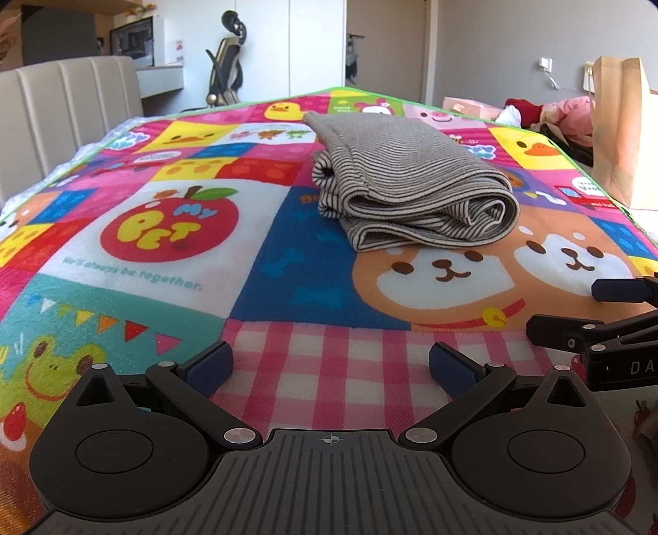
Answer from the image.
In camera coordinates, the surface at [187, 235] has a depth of 0.23 m.
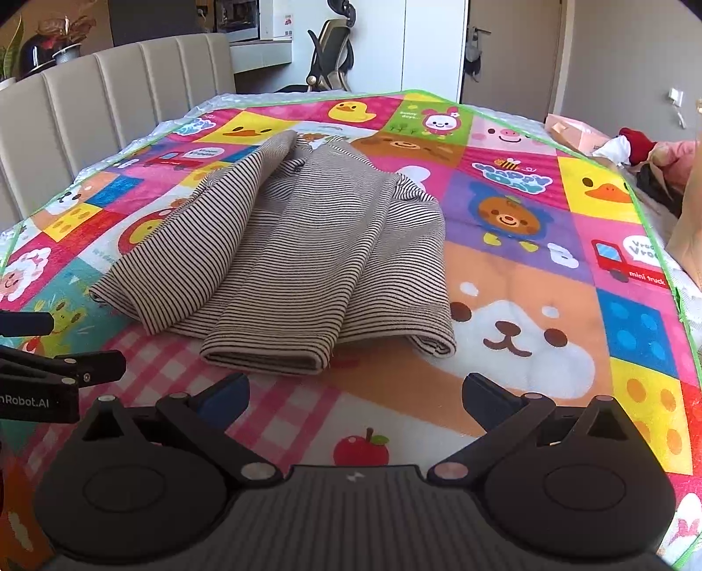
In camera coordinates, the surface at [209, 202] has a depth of 0.26 m.
